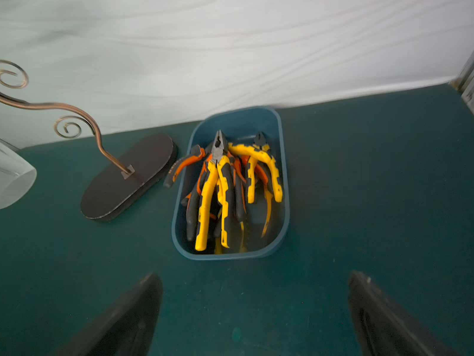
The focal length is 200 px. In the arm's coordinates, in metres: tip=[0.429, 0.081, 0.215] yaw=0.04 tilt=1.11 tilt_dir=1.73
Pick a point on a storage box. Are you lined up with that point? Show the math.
Storage box: pixel (226, 255)
Where the gripper would land if it went straight down: (285, 316)
Error right in the picture ≈ -0.061 m
Error up in the picture ≈ 0.054 m
Picture right, in the arm's axes = (cos(yaw), sin(yaw)) = (cos(0.04), sin(0.04)) = (0.999, 0.040)
Picture up, in the arm's axes = (-sin(yaw), cos(yaw)) = (-0.040, 0.999)
Move = error right * picture right + error up * picture up = -0.061 * (0.999, 0.040) + 0.054 * (-0.040, 0.999) = (-0.063, 0.052) m
Goal = tip + move = (0.429, 0.081) + (-0.063, 0.052) = (0.366, 0.133) m
Distance to move = sqrt((-0.063)^2 + 0.052^2) = 0.082 m
Lined up (within 0.02 m)? 0.082 >= 0.02, so no
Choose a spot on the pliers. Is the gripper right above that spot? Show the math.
Pliers: pixel (214, 185)
Where the gripper would land if it went straight down: (285, 316)
Error right in the picture ≈ -0.083 m
Error up in the picture ≈ 0.145 m
Picture right, in the arm's axes = (cos(yaw), sin(yaw)) = (cos(0.04), sin(0.04)) = (0.999, 0.040)
Picture up, in the arm's axes = (-sin(yaw), cos(yaw)) = (-0.040, 0.999)
Move = error right * picture right + error up * picture up = -0.083 * (0.999, 0.040) + 0.145 * (-0.040, 0.999) = (-0.089, 0.142) m
Goal = tip + move = (0.429, 0.081) + (-0.089, 0.142) = (0.340, 0.223) m
Distance to move = sqrt((-0.089)^2 + 0.142^2) = 0.168 m
Lined up (within 0.02 m)? 0.168 >= 0.02, so no
